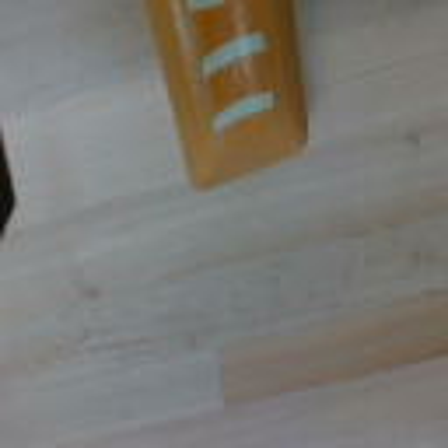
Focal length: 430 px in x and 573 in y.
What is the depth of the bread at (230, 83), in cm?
14.5
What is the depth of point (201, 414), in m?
0.237
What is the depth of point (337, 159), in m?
0.179
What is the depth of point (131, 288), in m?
0.200
